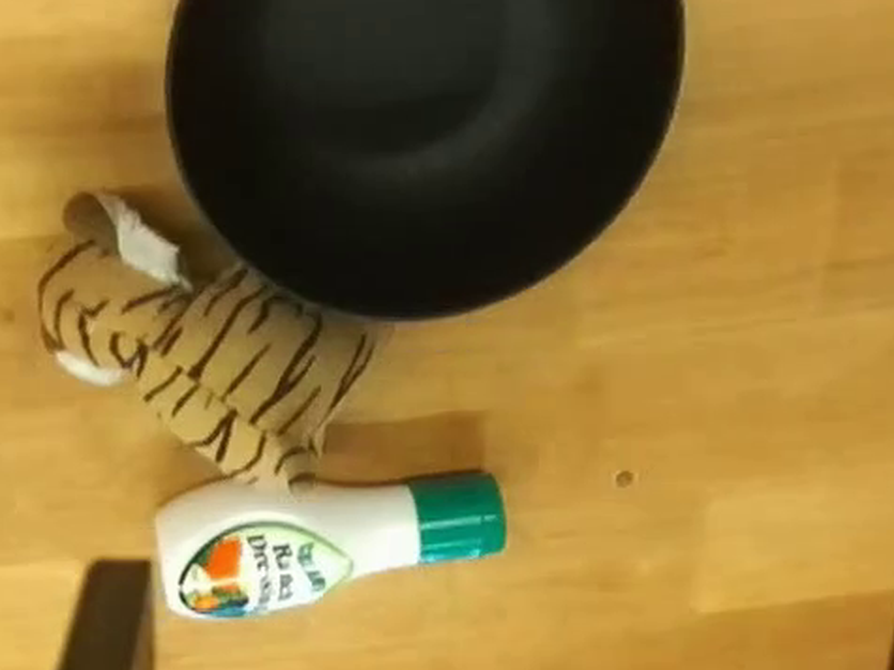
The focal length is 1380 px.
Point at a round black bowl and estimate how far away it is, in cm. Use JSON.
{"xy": [427, 25], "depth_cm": 50.0}
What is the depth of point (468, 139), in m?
0.519
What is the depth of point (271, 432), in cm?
48.7
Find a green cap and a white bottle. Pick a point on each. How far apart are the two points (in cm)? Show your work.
Green cap: at (459, 507), depth ≈ 57.8 cm
White bottle: at (260, 545), depth ≈ 56.7 cm
Offset in the image plane ≈ 8.5 cm
Depth offset = 57.8 - 56.7 = 1.1 cm
Total distance = sqrt(offset in the image plane^2 + depth offset^2) = sqrt(8.5^2 + 1.1^2) = 8.6 cm
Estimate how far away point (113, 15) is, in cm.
49.3
